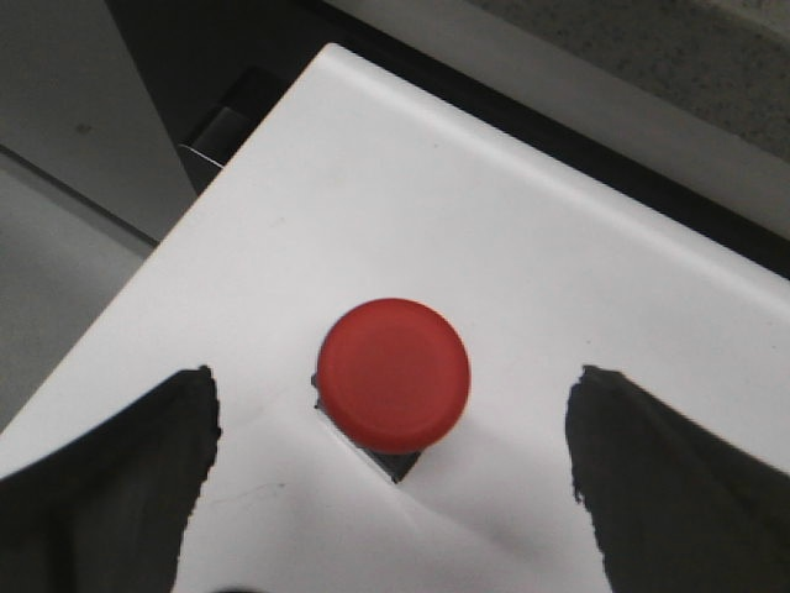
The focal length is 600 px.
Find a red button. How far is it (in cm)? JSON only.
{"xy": [393, 363], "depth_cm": 14.8}
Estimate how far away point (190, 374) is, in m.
0.108
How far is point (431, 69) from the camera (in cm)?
27.4
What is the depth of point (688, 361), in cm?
23.2
